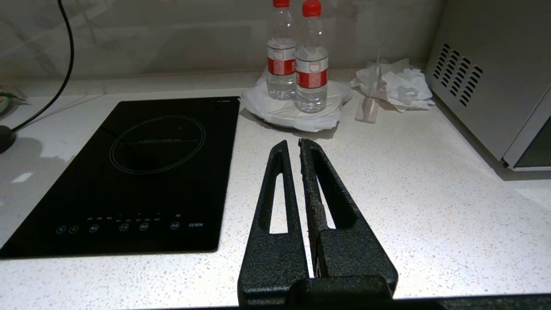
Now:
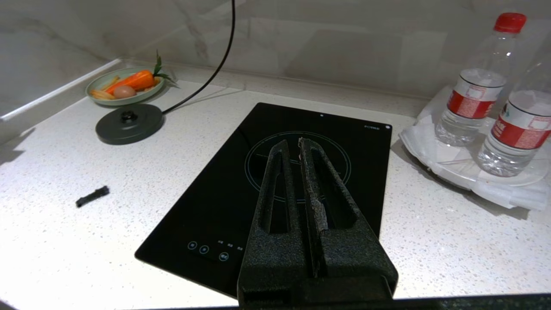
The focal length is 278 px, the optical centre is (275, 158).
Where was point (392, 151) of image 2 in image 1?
[241, 115]
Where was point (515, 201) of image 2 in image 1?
[317, 125]
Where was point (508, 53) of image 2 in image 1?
[288, 24]
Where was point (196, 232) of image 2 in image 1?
[64, 219]
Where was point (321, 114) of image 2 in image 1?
[180, 100]
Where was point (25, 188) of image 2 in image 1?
out of view
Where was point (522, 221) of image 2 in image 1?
[330, 139]
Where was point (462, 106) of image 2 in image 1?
[274, 67]
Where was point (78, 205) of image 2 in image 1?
out of view
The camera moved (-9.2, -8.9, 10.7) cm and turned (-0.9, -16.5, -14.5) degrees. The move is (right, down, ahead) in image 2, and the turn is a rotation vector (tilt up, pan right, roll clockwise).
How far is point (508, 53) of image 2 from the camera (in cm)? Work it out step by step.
Same point in image 1: (288, 24)
Lens distortion: small
Without the rotation = (288, 24) rotated by (0.9, 16.5, 14.5) degrees = (409, 27)
Parallax in x = 409 − 508 = -99 px
Pixels from centre = 409 − 275 = 134 px
Depth = (focal length × move right − pixels from centre × move ahead) / parallax = (278 × (-9.2) − 134 × 10.7) / (-99) = (-2557.6 − 1433.8) / (-99) = -3991.4 / (-99) = 40.3 cm
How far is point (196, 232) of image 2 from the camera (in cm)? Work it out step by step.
Same point in image 1: (64, 219)
Lens distortion: small
Without the rotation = (64, 219) rotated by (0.9, 16.5, 14.5) degrees = (163, 168)
Parallax in y = 168 − 232 = -64 px
Pixels from centre = 168 − 158 = 10 px
Depth = (focal length × move down − pixels from centre × move ahead) / parallax = (278 × (-8.9) − 10 × 10.7) / (-64) = (-2474.2 − 107) / (-64) = -2581.2 / (-64) = 40.3 cm
